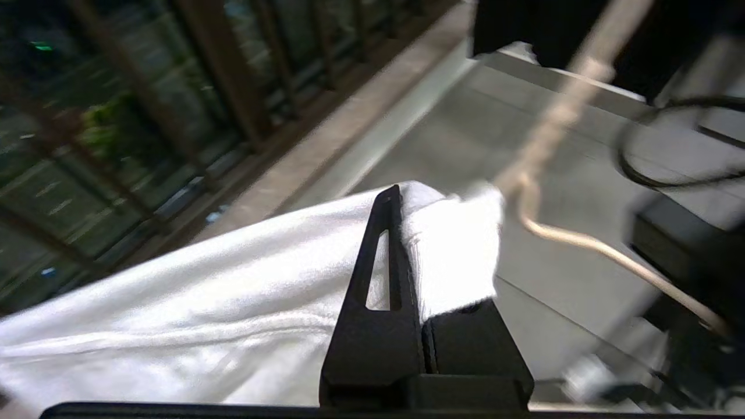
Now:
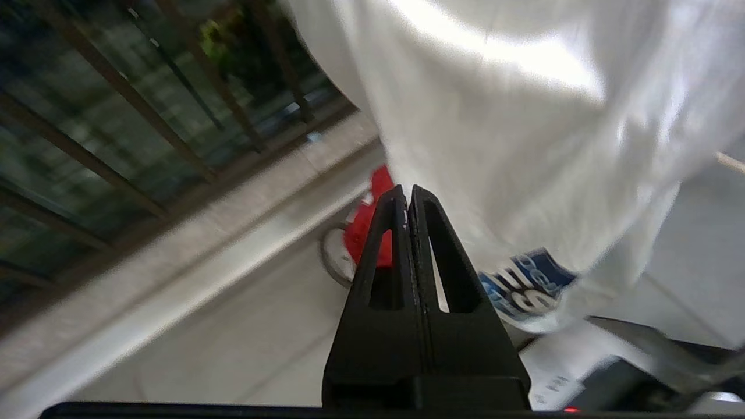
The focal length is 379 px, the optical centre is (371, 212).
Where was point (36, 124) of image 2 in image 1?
out of view
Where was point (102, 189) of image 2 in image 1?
out of view
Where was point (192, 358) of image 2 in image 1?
out of view
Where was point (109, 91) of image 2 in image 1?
out of view
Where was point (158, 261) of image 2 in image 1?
out of view
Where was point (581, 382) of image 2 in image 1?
out of view
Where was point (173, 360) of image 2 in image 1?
out of view
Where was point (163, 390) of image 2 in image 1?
out of view
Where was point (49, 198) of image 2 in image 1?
out of view
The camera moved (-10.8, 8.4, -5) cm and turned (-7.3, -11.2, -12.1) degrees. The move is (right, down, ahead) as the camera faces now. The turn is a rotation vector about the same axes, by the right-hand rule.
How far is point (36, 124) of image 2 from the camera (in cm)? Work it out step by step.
In image 1: out of view, so can't triangulate
Depth ≈ 55.1 cm
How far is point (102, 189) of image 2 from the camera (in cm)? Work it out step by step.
In image 1: out of view, so can't triangulate
Depth ≈ 71.8 cm
